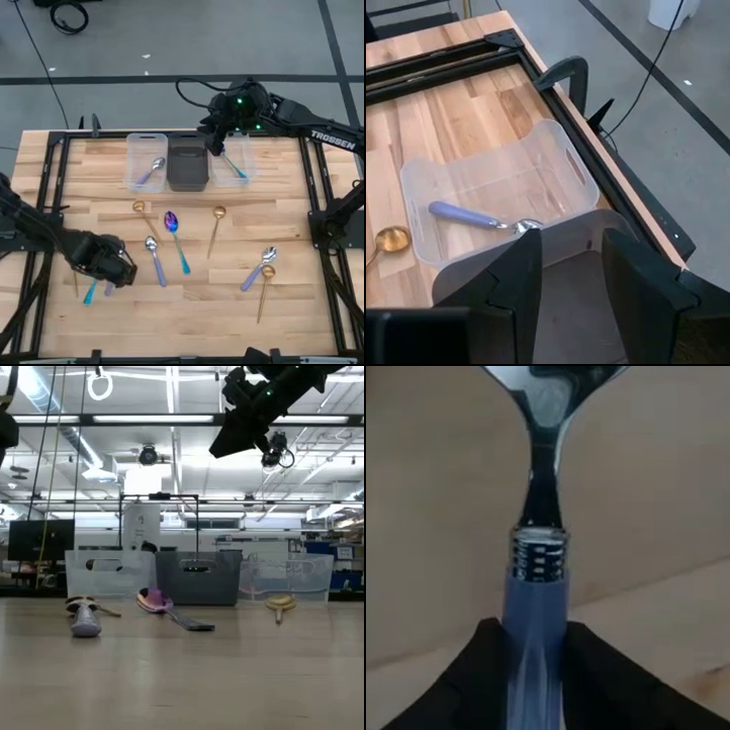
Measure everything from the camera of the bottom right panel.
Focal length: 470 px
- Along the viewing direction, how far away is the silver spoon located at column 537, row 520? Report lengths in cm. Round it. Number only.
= 9
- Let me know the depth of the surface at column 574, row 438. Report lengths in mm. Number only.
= 145
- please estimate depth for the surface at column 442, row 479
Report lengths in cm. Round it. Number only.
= 14
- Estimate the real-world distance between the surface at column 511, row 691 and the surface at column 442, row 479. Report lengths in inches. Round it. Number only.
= 3
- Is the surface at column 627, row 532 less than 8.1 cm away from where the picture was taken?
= No.
